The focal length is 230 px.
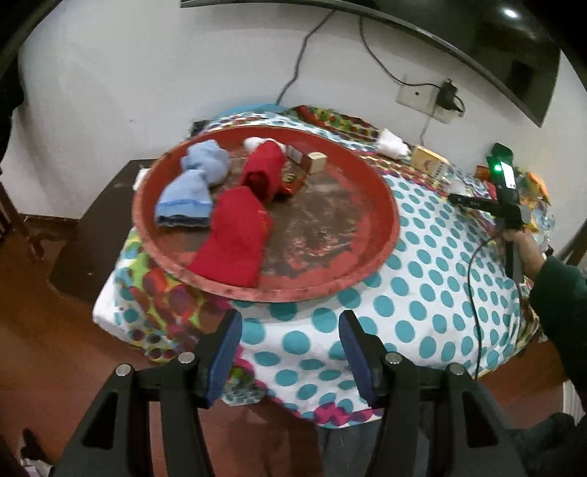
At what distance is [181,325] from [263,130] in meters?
0.33

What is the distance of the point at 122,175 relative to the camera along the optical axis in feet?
1.69

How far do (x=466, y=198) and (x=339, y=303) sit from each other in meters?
0.32

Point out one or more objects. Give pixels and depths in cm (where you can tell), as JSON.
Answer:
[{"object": "dark side table", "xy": [95, 228]}, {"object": "round red tray", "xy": [381, 252], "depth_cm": 19.9}]

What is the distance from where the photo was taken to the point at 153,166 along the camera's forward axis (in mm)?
242

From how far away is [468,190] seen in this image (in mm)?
425

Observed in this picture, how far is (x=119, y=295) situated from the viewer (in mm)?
209

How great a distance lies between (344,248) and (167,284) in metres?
0.19

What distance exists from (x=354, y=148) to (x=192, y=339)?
0.45 meters

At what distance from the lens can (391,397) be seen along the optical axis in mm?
55

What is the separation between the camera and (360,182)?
0.33 meters

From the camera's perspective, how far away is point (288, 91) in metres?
0.43

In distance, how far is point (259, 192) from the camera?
0.24 meters

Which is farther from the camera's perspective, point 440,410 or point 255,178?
point 255,178

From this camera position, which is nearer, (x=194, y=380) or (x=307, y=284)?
(x=194, y=380)

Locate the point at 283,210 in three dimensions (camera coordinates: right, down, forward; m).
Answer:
(-0.008, -0.052, 0.272)

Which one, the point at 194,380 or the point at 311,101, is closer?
the point at 194,380

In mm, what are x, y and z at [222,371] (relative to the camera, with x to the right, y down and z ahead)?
(-27, 47, 78)
